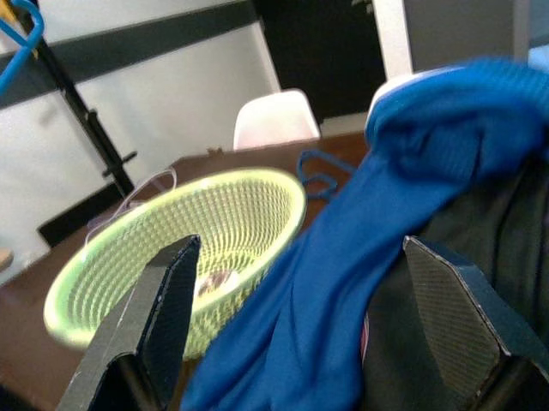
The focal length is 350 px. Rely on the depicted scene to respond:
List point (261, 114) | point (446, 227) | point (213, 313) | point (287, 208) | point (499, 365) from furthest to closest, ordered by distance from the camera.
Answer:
1. point (261, 114)
2. point (287, 208)
3. point (213, 313)
4. point (446, 227)
5. point (499, 365)

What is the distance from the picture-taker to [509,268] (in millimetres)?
148

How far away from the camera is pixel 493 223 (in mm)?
171

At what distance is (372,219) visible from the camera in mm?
200

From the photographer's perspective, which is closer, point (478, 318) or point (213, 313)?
point (478, 318)

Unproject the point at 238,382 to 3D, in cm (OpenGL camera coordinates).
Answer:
(-2.3, -11.3, -21.8)

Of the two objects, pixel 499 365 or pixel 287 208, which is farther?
pixel 287 208

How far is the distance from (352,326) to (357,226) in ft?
0.188

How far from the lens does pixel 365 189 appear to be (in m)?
0.227

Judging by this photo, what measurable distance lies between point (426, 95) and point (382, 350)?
5.34 inches

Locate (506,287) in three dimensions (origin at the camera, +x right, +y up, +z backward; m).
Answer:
(0.095, -0.035, -0.143)

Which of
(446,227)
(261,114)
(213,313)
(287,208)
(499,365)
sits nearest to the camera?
(499,365)

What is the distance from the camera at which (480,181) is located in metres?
0.193

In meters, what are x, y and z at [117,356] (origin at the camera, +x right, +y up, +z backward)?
(-0.029, -0.029, -0.065)

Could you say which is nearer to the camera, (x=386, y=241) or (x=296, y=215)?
(x=386, y=241)

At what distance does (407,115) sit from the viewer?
0.664 ft

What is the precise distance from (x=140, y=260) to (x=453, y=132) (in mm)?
435

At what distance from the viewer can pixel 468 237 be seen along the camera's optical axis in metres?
0.170

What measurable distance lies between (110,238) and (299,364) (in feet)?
1.287

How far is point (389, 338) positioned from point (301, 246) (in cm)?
11.0

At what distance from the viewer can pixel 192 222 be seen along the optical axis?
1.720 feet

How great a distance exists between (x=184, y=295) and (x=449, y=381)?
0.069 meters

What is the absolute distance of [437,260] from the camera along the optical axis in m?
0.093
